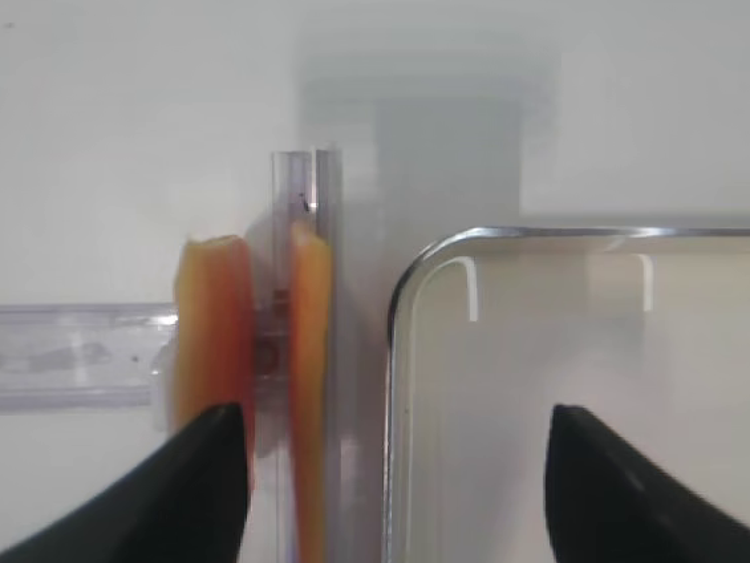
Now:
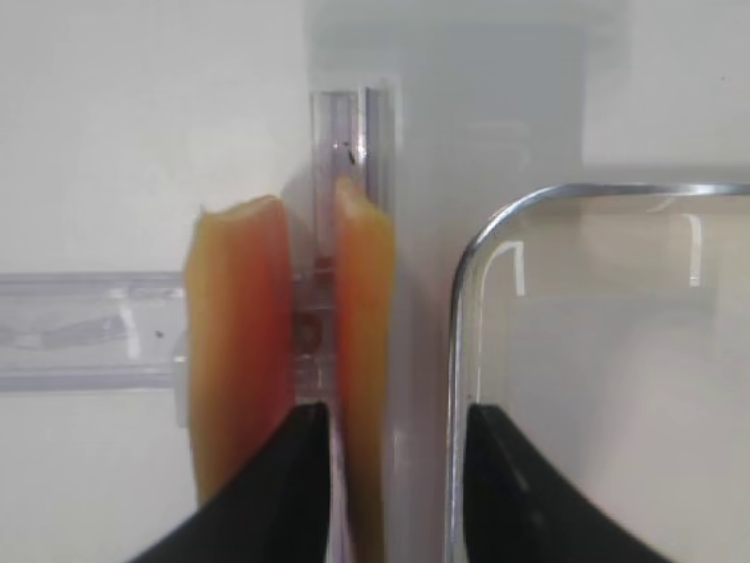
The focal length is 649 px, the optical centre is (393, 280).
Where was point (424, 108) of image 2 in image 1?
[366, 166]
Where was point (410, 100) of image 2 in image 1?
[355, 159]
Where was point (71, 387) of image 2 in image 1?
[53, 406]
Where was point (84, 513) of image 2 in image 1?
hidden
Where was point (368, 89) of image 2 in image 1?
[318, 150]
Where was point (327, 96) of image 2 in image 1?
[285, 155]
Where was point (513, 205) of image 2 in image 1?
[439, 245]
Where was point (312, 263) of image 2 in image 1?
[271, 295]
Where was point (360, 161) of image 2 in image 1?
[313, 208]
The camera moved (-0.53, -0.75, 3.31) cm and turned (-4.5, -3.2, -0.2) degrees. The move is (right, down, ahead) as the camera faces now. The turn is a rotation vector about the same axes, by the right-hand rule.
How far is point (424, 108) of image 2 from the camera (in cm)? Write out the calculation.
Same point in image 1: (366, 166)
Lens distortion: small
With the camera's turn undone = (366, 166) rotated by (4.5, 3.2, 0.2) degrees = (403, 113)
Disparity in x = 403 − 424 = -21 px
Pixels from centre = 403 − 393 = 10 px
Depth = (focal length × move right − pixels from centre × move ahead) / disparity = (649 × (-0.53) − 10 × 3.31) / (-21) = (-343.97 − 33.1) / (-21) = -377.07 / (-21) = 18.0 cm
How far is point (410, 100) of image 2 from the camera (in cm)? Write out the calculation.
Same point in image 1: (355, 159)
Lens distortion: small
With the camera's turn undone = (355, 159) rotated by (4.5, 3.2, 0.2) degrees = (391, 106)
Disparity in x = 391 − 410 = -19 px
Pixels from centre = 391 − 393 = -2 px
Depth = (focal length × move right − pixels from centre × move ahead) / disparity = (649 × (-0.53) − (-2) × 3.31) / (-19) = (-343.97 − (-6.62)) / (-19) = -337.35 / (-19) = 17.8 cm
